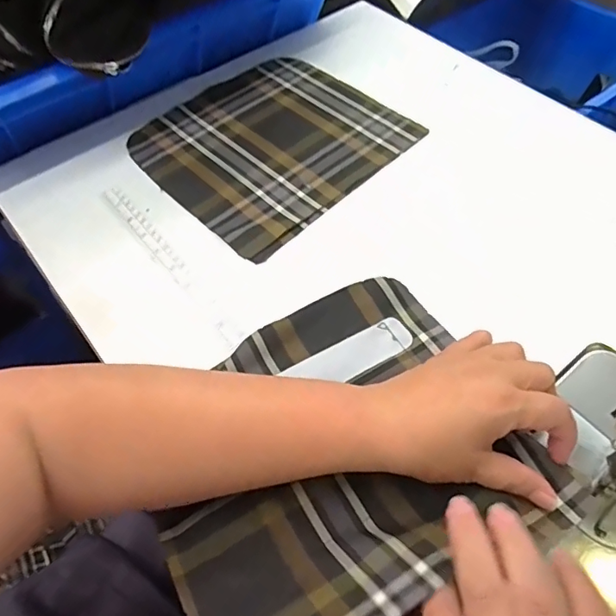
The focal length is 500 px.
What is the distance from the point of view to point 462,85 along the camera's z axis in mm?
575

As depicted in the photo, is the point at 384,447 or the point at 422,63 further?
the point at 422,63

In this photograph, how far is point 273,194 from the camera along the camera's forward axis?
18.95 inches

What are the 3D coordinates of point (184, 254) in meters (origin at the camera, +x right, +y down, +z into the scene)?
(-0.112, -0.048, 0.446)

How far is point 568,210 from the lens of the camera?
47.6cm

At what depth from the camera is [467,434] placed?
29.5cm

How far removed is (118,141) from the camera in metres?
0.541

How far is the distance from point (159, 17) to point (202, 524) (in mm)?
473

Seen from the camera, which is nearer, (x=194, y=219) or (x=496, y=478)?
(x=496, y=478)

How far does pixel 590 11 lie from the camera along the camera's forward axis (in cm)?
93.9

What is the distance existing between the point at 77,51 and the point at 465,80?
1.378 ft

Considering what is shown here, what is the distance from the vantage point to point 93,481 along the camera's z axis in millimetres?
274

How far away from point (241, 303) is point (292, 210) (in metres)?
0.113

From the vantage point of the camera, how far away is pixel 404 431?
295 millimetres

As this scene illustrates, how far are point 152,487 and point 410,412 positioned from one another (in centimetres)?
15.8

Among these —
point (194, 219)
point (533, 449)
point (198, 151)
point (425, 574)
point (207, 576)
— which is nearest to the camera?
point (425, 574)

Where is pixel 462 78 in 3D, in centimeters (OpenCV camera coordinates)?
(18.2, -27.0, 58.2)

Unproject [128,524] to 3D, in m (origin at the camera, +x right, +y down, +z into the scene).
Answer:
(-0.173, 0.210, 0.478)

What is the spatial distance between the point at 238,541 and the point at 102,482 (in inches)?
3.61

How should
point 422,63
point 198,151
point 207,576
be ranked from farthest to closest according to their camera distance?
1. point 422,63
2. point 198,151
3. point 207,576

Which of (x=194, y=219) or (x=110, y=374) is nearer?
(x=110, y=374)

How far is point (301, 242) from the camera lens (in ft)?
1.484

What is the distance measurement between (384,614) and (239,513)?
0.370ft
